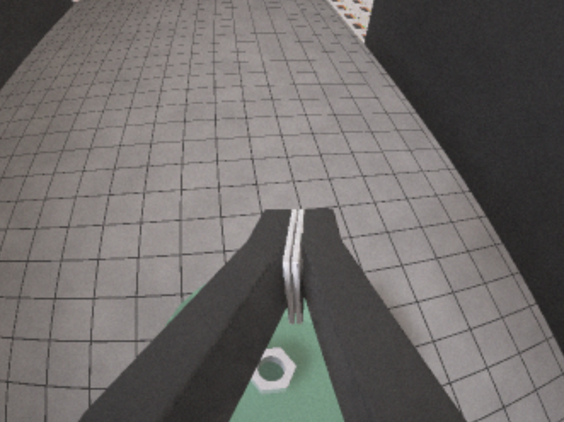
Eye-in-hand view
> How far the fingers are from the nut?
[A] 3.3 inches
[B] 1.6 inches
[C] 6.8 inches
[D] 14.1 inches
C
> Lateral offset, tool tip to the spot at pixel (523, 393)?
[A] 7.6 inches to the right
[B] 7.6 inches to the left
A
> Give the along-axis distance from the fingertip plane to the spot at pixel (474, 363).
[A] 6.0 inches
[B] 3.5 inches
B
